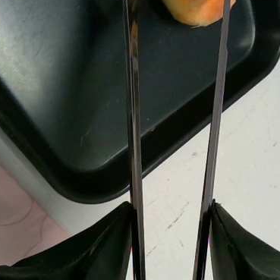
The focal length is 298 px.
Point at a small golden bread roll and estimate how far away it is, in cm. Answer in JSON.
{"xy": [194, 7], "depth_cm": 19.1}
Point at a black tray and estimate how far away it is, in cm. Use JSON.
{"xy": [39, 80], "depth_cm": 17.3}
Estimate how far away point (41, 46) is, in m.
0.17
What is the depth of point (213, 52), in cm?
25.1
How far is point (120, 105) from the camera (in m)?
0.21
